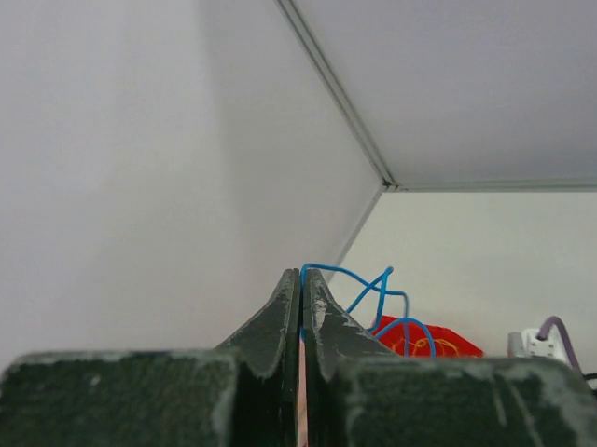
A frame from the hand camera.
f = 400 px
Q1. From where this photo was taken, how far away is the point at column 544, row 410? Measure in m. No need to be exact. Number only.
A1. 0.03

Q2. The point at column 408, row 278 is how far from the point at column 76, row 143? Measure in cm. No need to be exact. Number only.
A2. 66

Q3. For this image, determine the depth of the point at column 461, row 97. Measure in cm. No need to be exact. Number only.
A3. 83

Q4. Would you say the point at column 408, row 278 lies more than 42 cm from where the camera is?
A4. yes

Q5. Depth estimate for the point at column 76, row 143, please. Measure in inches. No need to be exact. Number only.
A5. 25

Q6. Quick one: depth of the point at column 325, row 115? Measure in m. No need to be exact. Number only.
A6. 0.99

